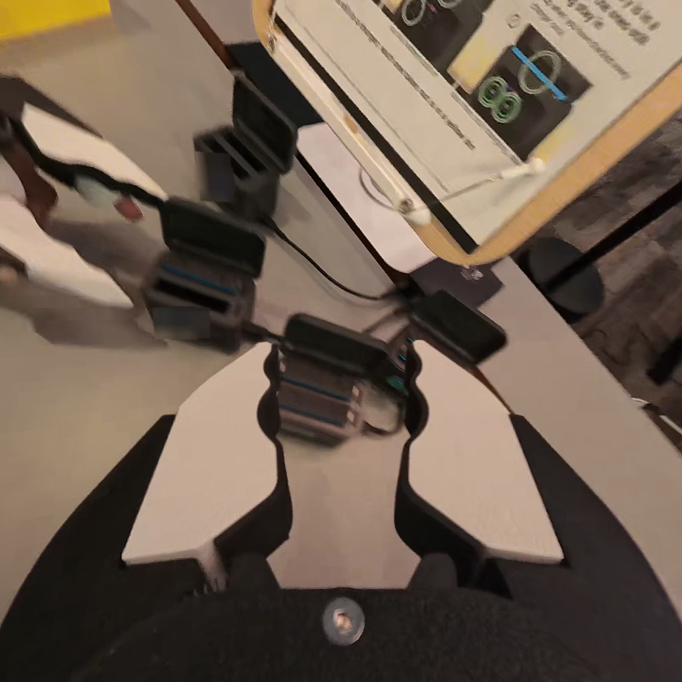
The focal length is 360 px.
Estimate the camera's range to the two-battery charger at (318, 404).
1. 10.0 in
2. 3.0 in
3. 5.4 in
1. 10.0 in
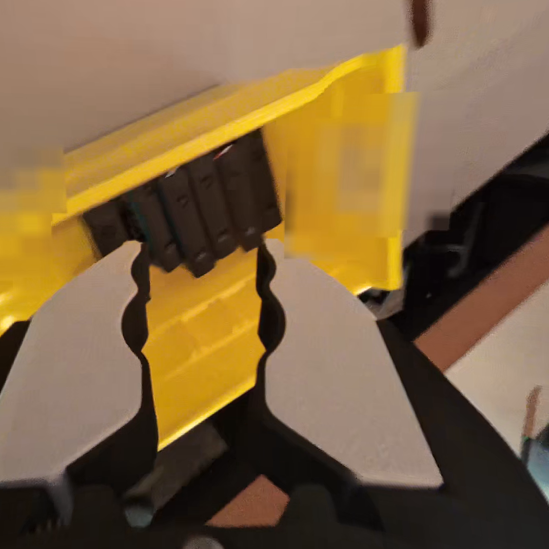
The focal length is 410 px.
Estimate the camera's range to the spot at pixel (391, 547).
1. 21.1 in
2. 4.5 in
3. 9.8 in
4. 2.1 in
4. 2.1 in
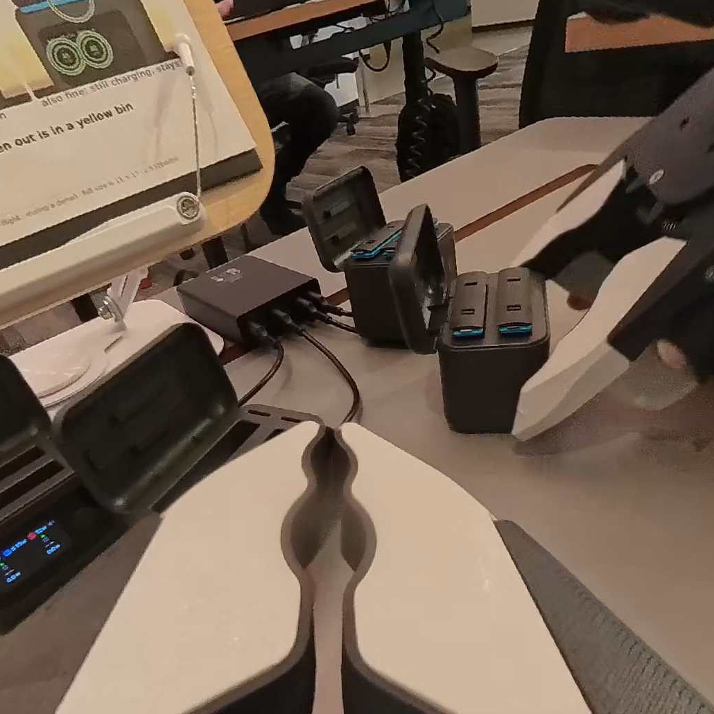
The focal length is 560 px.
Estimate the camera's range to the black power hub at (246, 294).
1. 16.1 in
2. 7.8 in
1. 16.1 in
